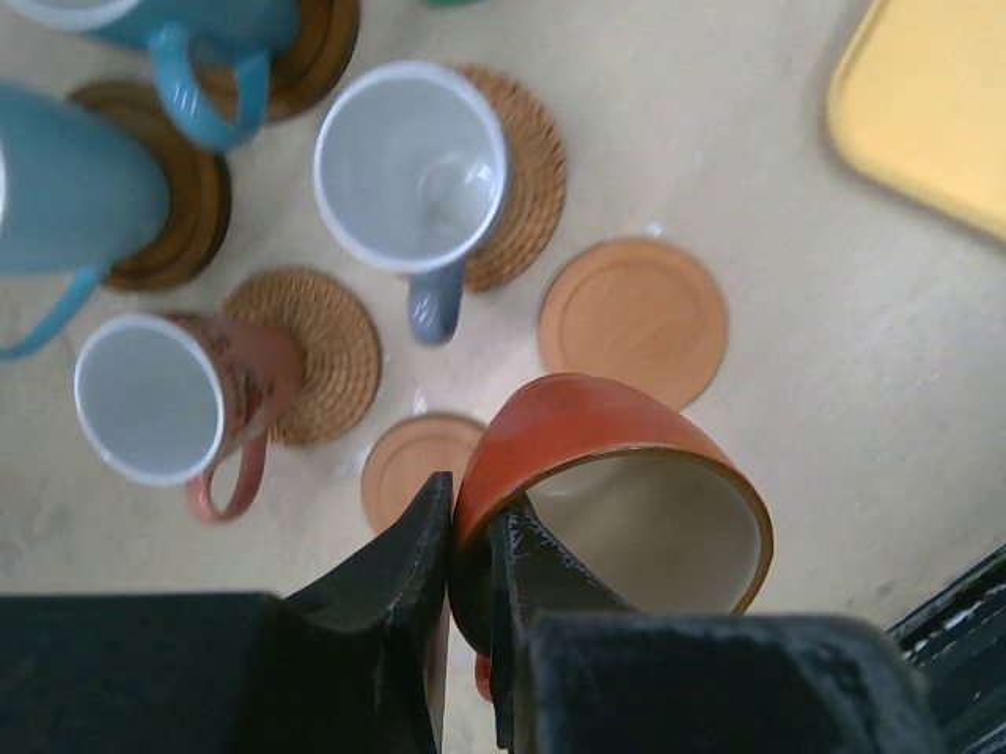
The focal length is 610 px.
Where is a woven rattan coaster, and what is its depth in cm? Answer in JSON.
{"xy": [527, 175], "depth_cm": 29.2}
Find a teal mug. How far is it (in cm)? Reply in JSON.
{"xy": [206, 24], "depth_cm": 22.6}
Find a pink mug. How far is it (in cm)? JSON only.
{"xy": [159, 401], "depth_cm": 28.1}
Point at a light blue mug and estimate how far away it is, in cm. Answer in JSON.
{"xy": [63, 189], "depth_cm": 24.2}
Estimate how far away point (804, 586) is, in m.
0.32
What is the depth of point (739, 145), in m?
0.28
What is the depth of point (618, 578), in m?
0.15
